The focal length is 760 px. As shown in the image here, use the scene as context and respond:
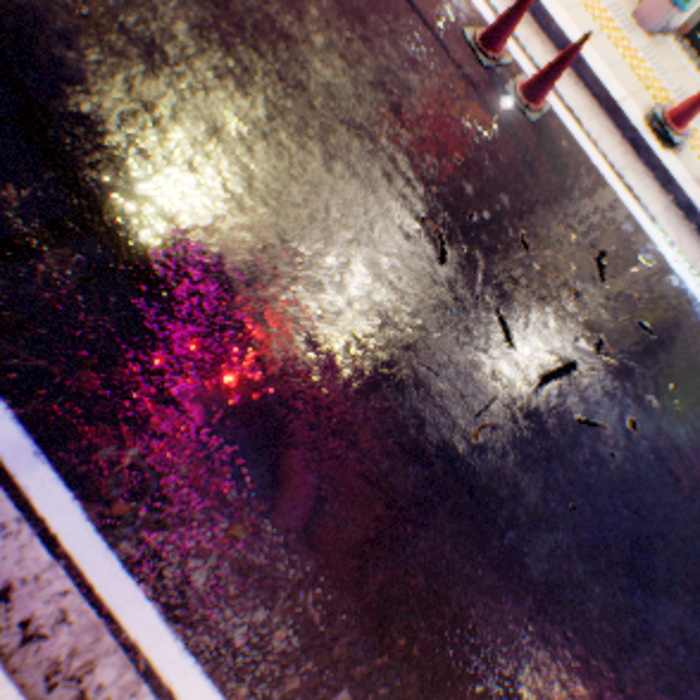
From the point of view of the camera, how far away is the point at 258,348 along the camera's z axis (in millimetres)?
4333

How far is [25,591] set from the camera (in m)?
3.41

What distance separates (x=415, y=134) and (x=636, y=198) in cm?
236

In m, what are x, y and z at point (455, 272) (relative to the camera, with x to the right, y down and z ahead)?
(0.76, -0.55, 5.23)

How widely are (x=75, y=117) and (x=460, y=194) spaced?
2597 mm

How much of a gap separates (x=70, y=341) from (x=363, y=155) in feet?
7.75

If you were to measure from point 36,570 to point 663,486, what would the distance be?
400 centimetres

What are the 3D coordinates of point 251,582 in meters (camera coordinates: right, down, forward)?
(-0.44, 1.10, 3.82)

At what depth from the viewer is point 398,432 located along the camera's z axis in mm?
4510

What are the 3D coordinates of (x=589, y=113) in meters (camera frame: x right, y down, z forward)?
(2.25, -2.22, 6.77)

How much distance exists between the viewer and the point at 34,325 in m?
3.87

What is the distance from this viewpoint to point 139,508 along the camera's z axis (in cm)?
374

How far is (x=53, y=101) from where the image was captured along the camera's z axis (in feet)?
14.4

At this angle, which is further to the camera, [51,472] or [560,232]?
[560,232]

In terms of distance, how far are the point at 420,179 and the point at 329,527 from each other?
2608mm

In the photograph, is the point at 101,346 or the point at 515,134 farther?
the point at 515,134

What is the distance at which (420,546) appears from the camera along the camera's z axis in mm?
4277

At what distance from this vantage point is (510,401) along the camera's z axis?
196 inches

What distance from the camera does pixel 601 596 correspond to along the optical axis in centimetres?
468

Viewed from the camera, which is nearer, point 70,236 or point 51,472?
point 51,472

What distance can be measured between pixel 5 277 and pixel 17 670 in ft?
5.76

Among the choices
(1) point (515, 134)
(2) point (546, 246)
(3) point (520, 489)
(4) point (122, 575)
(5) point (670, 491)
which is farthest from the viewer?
(1) point (515, 134)

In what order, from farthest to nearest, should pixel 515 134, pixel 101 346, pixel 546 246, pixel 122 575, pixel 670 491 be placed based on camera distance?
pixel 515 134 → pixel 546 246 → pixel 670 491 → pixel 101 346 → pixel 122 575
